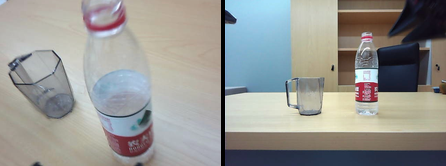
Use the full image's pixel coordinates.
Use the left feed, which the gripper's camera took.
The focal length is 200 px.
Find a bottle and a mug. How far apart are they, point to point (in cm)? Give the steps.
Bottle: at (118, 88), depth ≈ 17.0 cm
Mug: at (43, 83), depth ≈ 29.1 cm
Difference in the image plane ≈ 10.2 cm
Depth difference = 29.1 − 17.0 = 12.1 cm
Distance = √(difference in the image plane² + depth difference²) = √(10.2² + 12.1²) = 15.8 cm
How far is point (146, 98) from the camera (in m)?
0.19
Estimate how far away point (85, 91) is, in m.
0.40
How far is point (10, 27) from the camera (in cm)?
65.6
